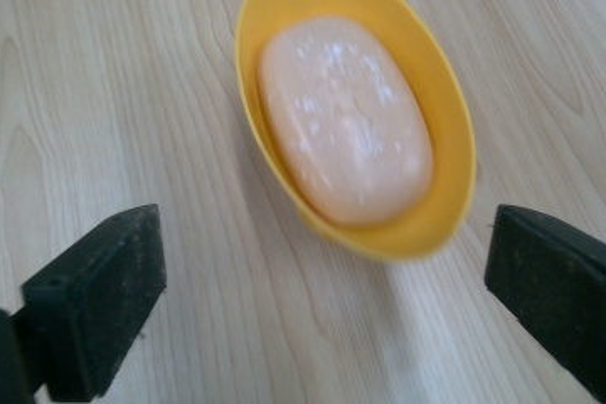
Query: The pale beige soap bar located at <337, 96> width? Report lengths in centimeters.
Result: About 5.4 centimeters.
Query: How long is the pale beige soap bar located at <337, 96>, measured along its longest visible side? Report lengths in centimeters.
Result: About 8.6 centimeters.
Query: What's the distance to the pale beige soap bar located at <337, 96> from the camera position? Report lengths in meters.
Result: About 0.138 meters.
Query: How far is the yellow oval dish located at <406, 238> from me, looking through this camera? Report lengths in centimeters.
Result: About 12.7 centimeters.
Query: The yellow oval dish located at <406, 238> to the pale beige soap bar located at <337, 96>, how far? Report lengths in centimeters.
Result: About 5.8 centimeters.
